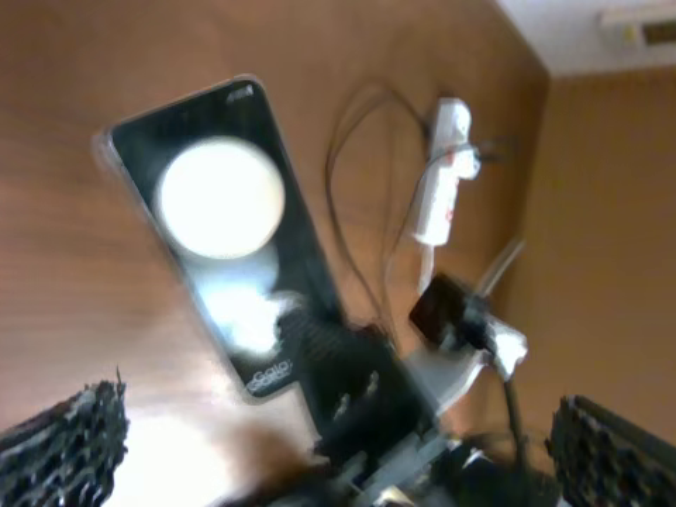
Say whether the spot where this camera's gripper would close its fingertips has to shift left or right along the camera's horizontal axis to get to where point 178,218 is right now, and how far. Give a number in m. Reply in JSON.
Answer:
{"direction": "left", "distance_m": 0.073}

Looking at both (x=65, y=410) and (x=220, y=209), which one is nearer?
(x=65, y=410)

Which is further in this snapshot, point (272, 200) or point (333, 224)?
point (333, 224)

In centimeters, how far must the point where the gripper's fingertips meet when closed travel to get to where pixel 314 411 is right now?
16.8

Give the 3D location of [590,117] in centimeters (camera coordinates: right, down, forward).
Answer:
(53.1, -28.6, 94.4)

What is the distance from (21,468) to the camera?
6.7 centimetres

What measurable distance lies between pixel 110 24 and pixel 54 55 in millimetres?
47

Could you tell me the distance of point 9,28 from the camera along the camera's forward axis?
0.941 feet

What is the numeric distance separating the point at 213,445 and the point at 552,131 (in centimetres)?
92.4

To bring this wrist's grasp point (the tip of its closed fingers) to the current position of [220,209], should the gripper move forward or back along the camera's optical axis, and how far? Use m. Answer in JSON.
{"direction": "forward", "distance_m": 0.115}

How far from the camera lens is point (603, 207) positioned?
904 mm

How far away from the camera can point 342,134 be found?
20.80 inches

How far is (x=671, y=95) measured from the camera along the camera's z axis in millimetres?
852

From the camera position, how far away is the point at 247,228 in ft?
0.711

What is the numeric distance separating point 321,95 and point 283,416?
36.6 cm

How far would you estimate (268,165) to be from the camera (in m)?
0.211

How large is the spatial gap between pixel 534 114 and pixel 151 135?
94.8cm

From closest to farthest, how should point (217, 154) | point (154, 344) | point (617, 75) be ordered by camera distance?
1. point (217, 154)
2. point (154, 344)
3. point (617, 75)

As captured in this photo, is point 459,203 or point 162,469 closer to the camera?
point 162,469

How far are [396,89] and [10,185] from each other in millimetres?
442

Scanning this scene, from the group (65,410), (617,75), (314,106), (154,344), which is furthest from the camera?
(617,75)

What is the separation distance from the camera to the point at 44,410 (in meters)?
0.339

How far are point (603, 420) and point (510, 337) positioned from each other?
20.5 centimetres

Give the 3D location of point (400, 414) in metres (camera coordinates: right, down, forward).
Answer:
(0.036, 0.092, 0.260)

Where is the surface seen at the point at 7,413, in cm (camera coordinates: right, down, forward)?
(-23.1, 11.2, 32.2)

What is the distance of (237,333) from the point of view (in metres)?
0.239

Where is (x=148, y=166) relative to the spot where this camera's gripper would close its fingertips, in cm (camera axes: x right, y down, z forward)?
(-8.1, -7.1, 10.0)
